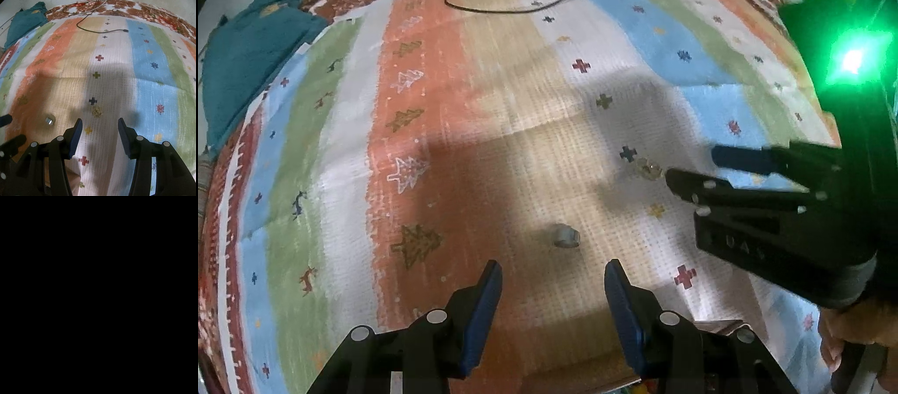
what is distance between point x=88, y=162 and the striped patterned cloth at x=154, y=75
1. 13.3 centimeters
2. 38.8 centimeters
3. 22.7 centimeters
3
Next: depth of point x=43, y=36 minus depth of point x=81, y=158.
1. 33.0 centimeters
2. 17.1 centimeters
2
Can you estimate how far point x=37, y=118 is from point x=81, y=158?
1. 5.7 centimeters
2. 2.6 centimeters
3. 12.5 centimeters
3
